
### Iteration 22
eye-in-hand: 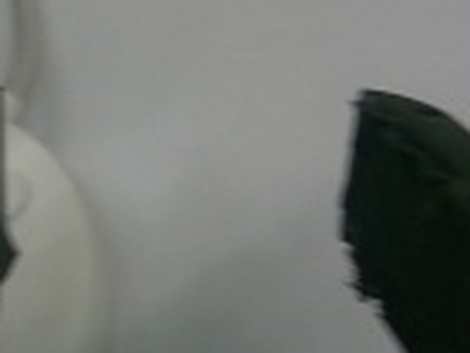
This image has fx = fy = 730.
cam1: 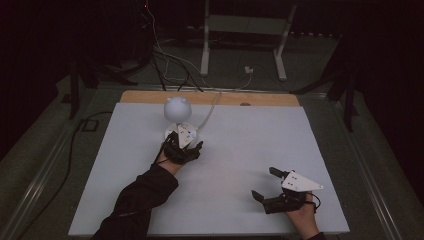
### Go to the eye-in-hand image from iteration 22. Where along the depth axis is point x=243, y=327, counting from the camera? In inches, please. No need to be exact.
7


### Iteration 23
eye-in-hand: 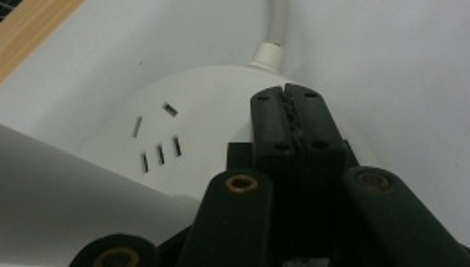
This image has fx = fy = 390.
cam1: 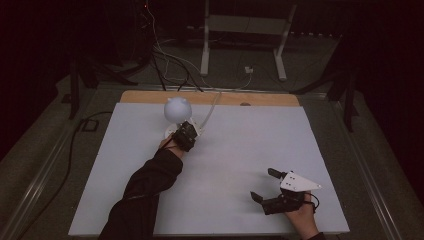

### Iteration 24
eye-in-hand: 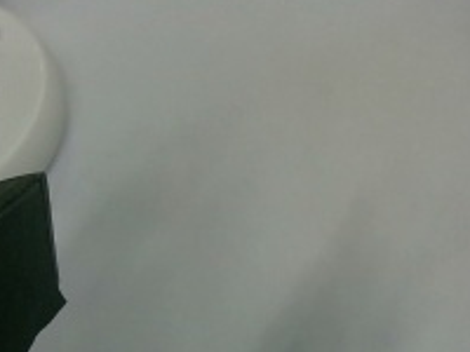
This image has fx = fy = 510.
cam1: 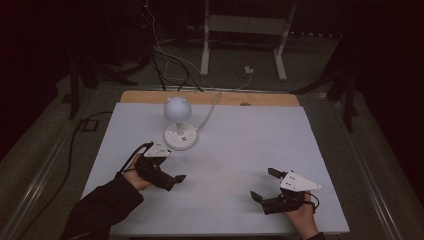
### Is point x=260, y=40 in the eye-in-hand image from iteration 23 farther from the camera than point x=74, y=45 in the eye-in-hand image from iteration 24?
No

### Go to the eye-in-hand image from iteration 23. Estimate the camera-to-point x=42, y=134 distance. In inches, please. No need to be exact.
8

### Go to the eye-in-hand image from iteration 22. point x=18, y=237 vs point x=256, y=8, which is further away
point x=256, y=8

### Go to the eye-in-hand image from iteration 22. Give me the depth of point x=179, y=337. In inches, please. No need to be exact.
7

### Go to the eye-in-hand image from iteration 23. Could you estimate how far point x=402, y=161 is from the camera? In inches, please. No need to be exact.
5

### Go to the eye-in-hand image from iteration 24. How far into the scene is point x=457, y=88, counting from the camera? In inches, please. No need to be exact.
10

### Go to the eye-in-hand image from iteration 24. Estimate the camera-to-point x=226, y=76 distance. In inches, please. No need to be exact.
10

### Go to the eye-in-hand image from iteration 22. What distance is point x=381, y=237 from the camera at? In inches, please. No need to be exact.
4

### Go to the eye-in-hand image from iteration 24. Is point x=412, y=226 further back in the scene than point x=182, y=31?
No

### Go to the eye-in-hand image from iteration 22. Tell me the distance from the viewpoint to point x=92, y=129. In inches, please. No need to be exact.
9

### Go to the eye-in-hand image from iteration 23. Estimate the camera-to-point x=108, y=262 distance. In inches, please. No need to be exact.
2

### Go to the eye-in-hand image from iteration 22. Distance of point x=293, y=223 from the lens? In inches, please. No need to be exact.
8

